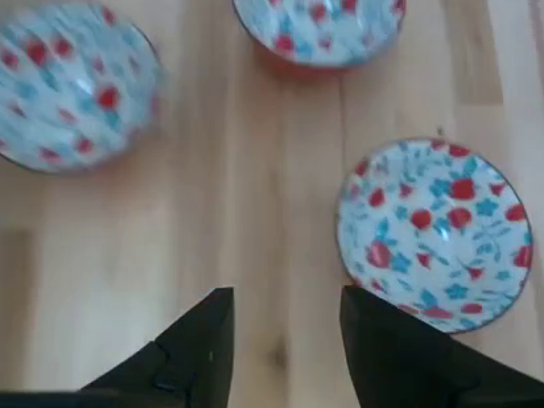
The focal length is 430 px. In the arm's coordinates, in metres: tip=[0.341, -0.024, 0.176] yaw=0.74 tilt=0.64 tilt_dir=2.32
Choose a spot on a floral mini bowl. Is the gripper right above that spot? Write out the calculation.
Floral mini bowl: at (66, 69)
Spot straight below the gripper: (271, 341)
Error right in the picture ~ -0.147 m
Error up in the picture ~ 0.191 m
Picture right, in the arm's axes = (cos(yaw), sin(yaw)) = (cos(0.74), sin(0.74)) = (0.738, 0.674)
Picture up, in the arm's axes = (-sin(yaw), cos(yaw)) = (-0.674, 0.738)
Move = error right * picture right + error up * picture up = -0.147 * (0.738, 0.674) + 0.191 * (-0.674, 0.738) = (-0.237, 0.042) m
New position = tip + move = (0.341, -0.024) + (-0.237, 0.042) = (0.104, 0.018) m
Length of the move = sqrt((-0.237)**2 + 0.042**2) = 0.241 m
Lined up (within 0.02 m)? 0.241 >= 0.02, so no
